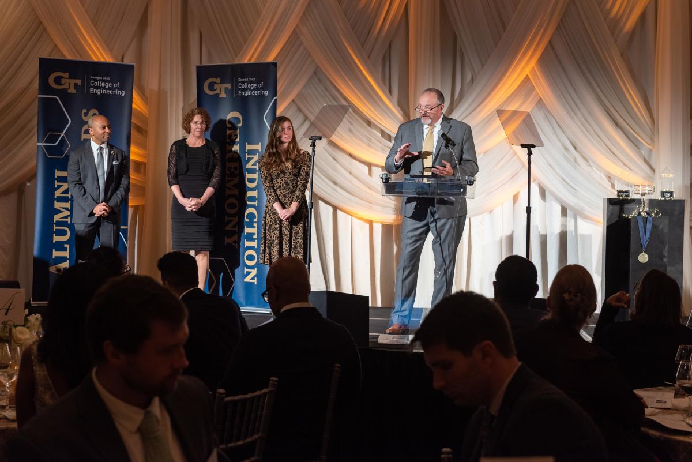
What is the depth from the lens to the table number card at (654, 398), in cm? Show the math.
Edges: (635, 392), (673, 394)
Actual span across the view ≈ 15.0 cm
Span in pixels = √((673 - 635)² + (394 - 392)²) = 38 px
Focal length ≈ 790 px
Depth = focal length · actual span / span in pixels = 790 · 15.0 / 38 = 311.8 cm
